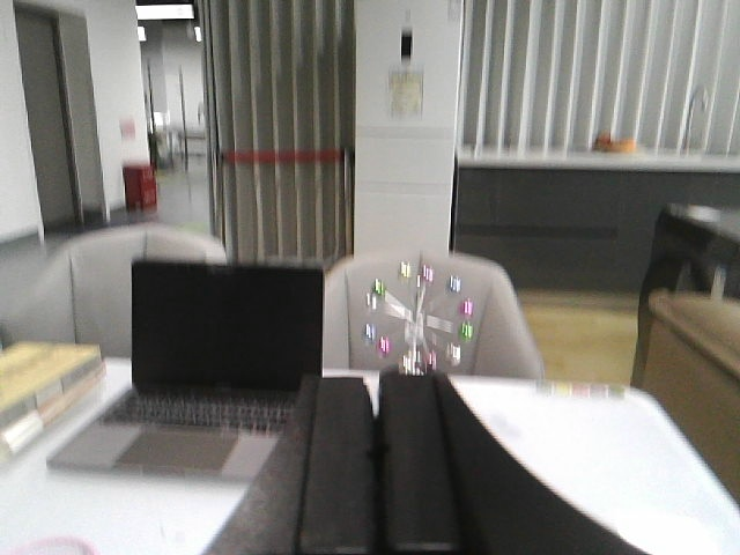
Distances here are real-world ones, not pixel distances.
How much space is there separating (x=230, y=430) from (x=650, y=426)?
0.59m

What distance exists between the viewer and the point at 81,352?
0.88 m

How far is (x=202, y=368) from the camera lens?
0.89 m

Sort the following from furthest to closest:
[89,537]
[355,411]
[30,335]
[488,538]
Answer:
[30,335]
[89,537]
[355,411]
[488,538]

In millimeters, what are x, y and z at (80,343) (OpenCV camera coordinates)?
(-629, 175, 1263)

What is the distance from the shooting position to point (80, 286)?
49.83 inches

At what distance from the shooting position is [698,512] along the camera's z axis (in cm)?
65.2

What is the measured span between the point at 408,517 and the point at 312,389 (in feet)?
0.12

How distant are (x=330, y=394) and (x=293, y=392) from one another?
799 millimetres

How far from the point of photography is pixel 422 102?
3248mm

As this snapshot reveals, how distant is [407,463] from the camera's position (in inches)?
3.54

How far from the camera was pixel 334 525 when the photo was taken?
7.6 centimetres

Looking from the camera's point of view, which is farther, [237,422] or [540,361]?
[540,361]

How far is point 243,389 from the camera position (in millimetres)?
886

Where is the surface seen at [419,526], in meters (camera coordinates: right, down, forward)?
(0.007, 0.035, 0.077)

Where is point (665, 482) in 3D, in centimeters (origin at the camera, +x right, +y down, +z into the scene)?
(36.7, 26.8, 70.4)

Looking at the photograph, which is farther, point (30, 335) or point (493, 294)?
point (30, 335)

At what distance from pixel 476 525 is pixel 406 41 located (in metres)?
3.36

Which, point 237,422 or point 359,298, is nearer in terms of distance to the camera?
point 237,422

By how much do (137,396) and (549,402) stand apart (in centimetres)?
62.8

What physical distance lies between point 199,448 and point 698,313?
4.368 feet

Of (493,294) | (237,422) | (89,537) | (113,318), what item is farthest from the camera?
(113,318)

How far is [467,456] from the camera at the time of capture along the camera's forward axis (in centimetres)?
8.7
